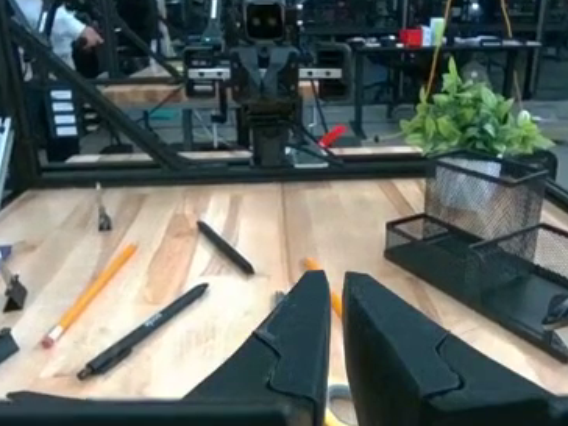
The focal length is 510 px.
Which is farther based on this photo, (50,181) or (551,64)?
(551,64)

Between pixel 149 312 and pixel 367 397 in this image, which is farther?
pixel 149 312

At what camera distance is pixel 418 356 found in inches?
2.73

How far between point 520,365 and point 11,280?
1.397ft

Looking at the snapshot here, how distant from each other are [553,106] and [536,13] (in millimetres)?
834

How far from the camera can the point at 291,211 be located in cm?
64.5

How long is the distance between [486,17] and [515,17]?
9.79 inches

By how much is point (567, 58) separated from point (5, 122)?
4775 millimetres

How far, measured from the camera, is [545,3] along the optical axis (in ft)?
13.788

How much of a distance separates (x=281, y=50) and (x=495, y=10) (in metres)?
4.392

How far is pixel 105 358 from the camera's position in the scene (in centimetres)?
37.0

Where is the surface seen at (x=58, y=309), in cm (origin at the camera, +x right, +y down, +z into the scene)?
(-19.4, 8.3, 44.2)

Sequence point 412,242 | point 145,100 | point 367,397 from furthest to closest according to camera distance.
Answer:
point 145,100 → point 412,242 → point 367,397

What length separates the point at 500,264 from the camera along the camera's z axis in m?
0.437

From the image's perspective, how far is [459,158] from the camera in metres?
0.508

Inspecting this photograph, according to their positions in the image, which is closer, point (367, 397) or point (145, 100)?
point (367, 397)

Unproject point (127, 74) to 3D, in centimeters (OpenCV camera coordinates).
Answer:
(-58.9, -52.3, 191.9)

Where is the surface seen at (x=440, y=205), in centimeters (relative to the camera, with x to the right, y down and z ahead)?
(15.7, -0.8, 50.6)

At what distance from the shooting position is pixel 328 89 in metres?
0.595

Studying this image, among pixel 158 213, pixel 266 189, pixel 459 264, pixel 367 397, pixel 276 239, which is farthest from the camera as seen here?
pixel 266 189

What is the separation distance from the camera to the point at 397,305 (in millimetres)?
87

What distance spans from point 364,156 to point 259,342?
29.57 inches

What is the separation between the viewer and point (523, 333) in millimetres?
385
